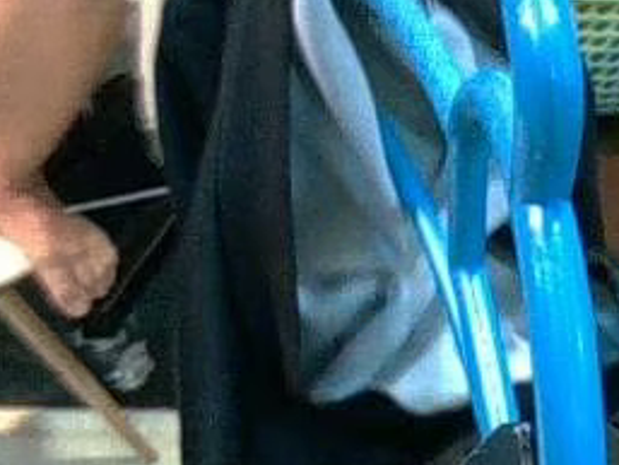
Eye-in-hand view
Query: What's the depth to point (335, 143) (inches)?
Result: 7 in.
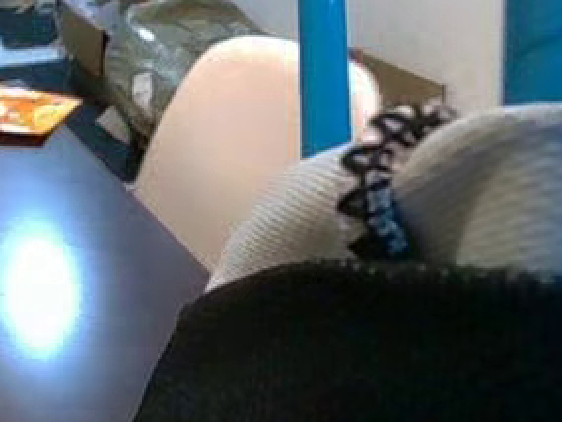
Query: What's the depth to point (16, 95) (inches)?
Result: 32 in.
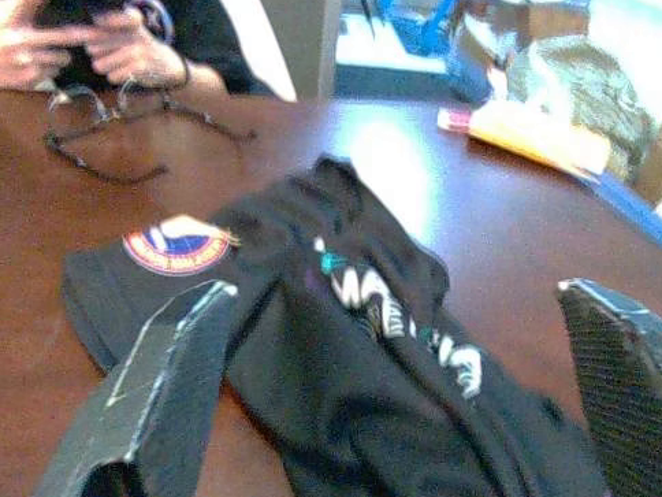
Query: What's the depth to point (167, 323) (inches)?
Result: 4 in.
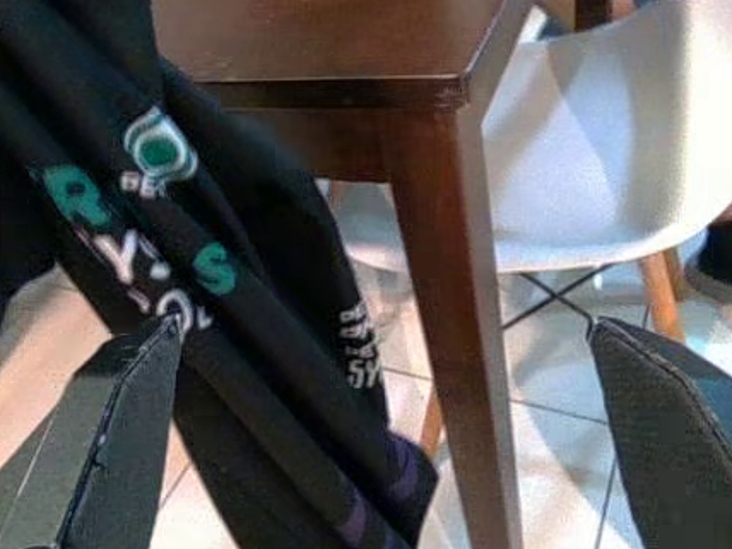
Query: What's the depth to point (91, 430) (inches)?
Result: 3 in.
